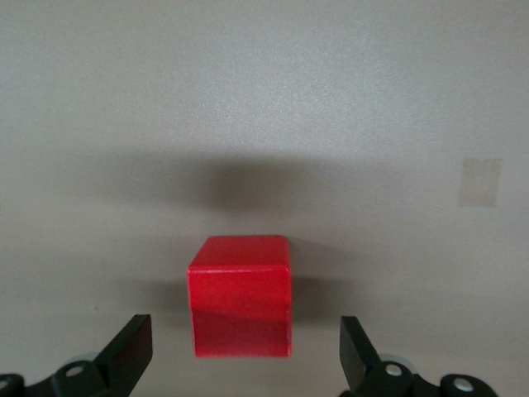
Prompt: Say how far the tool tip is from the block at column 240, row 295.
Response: 2.2 centimetres

